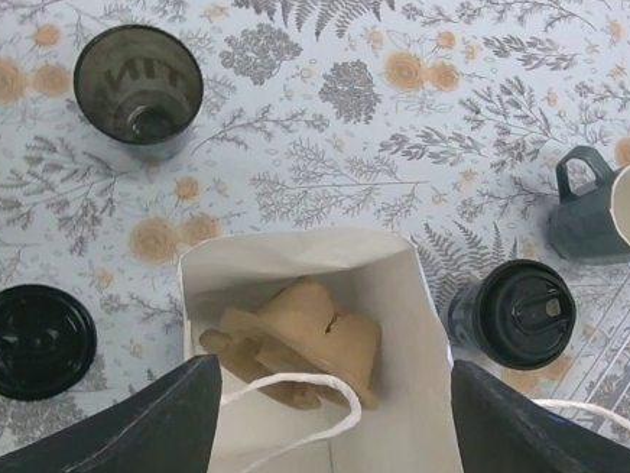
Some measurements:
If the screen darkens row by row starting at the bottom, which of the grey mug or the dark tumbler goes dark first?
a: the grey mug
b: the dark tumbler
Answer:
a
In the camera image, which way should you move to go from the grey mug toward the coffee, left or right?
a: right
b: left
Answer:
b
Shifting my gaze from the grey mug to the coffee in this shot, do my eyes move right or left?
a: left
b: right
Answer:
a
